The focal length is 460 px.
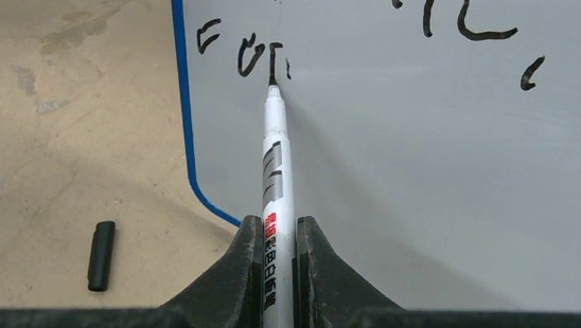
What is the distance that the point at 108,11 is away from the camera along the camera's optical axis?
39.5 centimetres

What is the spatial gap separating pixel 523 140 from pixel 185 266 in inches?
7.84

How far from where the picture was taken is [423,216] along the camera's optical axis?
0.601 ft

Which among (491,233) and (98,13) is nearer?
(491,233)

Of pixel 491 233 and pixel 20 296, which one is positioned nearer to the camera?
pixel 491 233

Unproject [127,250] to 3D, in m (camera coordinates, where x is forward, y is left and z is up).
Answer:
(0.282, 0.101, -0.054)

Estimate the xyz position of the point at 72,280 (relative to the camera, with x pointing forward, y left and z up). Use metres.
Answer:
(0.275, 0.133, -0.071)

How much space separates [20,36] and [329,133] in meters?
0.337

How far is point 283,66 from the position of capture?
17.8 centimetres

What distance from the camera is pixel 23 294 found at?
274 mm

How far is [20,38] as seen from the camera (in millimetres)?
390

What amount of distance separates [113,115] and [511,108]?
27.8 centimetres

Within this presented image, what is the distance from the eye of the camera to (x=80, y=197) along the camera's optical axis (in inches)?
11.98

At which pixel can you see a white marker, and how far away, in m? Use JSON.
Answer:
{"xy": [271, 161], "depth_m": 0.157}

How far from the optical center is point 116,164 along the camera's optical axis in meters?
0.315

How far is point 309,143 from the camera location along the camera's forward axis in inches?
7.50

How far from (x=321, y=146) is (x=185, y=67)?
0.241 ft

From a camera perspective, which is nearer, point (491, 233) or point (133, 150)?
point (491, 233)

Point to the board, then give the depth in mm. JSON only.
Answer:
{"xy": [487, 183], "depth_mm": 159}
